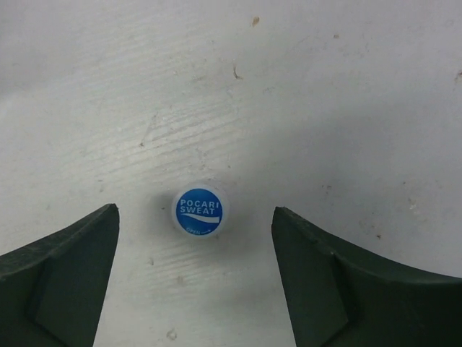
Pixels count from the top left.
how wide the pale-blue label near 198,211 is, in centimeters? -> Roughly 2.6 centimeters.
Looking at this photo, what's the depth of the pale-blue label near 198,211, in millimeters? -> Roughly 168 millimeters.
